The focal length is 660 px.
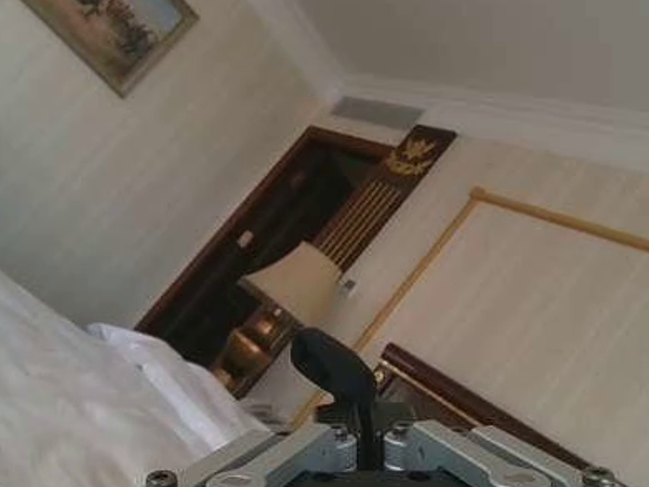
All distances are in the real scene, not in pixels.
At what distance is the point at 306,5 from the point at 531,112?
1.504 metres

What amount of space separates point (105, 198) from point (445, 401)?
7.259ft

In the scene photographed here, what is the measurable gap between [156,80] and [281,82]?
0.778 m

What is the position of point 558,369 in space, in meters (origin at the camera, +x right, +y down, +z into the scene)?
(0.788, 0.425, 2.186)

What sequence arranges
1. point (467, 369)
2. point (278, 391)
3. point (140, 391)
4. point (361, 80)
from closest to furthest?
point (140, 391) < point (467, 369) < point (278, 391) < point (361, 80)

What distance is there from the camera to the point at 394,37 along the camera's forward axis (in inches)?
134.92

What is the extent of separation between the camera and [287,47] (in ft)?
12.923

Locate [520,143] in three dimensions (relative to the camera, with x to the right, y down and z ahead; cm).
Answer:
(88.5, -44.9, 296.8)

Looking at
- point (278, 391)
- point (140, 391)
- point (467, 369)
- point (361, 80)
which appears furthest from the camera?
point (361, 80)

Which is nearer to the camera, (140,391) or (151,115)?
(140,391)

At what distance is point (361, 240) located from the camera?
3.149 metres

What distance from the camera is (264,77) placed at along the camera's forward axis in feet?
12.833

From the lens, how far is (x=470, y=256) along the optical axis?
272.1 centimetres

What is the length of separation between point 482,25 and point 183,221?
1990mm

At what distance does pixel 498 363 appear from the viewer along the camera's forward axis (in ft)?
7.646

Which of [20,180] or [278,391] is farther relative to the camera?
[20,180]

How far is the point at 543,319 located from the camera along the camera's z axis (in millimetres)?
2339

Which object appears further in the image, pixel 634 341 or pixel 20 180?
pixel 20 180

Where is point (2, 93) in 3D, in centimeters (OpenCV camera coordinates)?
(-154.7, -71.8, 314.9)

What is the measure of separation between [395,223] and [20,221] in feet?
6.275

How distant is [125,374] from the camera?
4.795ft

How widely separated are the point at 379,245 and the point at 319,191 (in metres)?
1.053

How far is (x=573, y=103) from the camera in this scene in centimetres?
287.0
